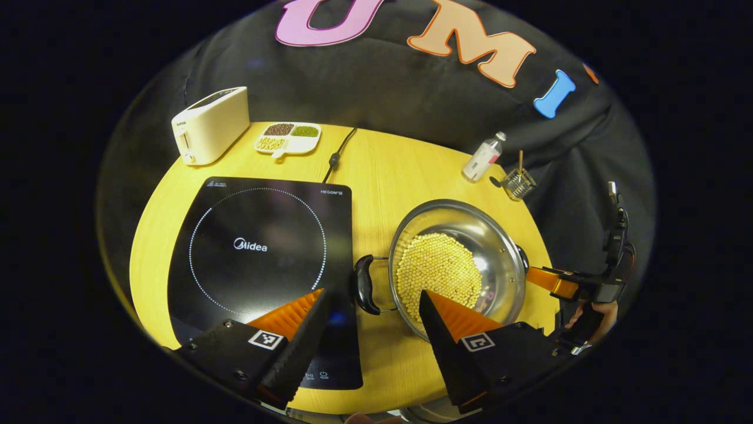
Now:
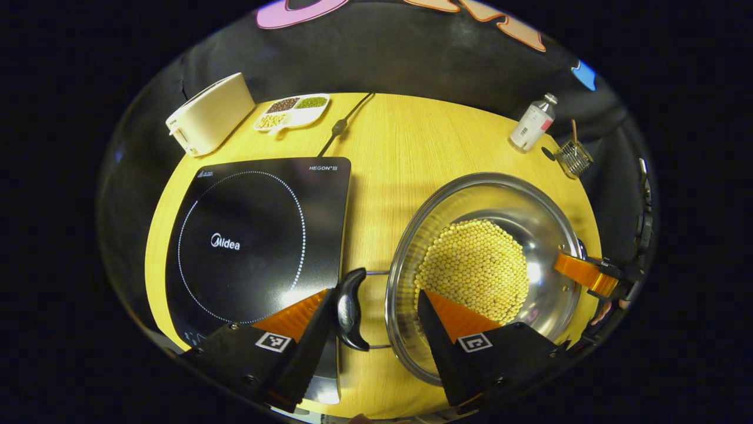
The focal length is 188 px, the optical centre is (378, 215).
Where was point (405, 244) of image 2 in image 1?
[395, 244]
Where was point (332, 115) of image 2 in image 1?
[323, 147]
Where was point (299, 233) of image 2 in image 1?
[319, 243]
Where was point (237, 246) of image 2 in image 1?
[265, 248]
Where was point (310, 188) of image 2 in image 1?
[320, 208]
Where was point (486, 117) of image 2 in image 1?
[445, 153]
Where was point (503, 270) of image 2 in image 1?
[459, 268]
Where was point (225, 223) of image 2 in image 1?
[247, 230]
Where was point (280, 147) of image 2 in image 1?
[280, 170]
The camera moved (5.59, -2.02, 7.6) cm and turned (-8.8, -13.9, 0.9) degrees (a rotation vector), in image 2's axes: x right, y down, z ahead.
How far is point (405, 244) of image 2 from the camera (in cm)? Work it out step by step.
Match in image 1: (395, 244)
Lens distortion: small
With the camera's turn undone = (395, 244) rotated by (8.8, 13.9, -0.9) degrees = (443, 215)
Shift in x = 443 - 405 = 38 px
Pixels from centre = 443 - 378 = 65 px
Depth = (focal length * move right - pixels from centre * move ahead) / shift = (188 * 5.59 - 65 * 7.6) / 38 = (1050.92 - 494) / 38 = 556.92 / 38 = 14.7 cm
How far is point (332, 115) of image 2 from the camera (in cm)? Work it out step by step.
Match in image 1: (323, 147)
Lens distortion: too large to triangulate
Depth by eye ~ 31.8 cm
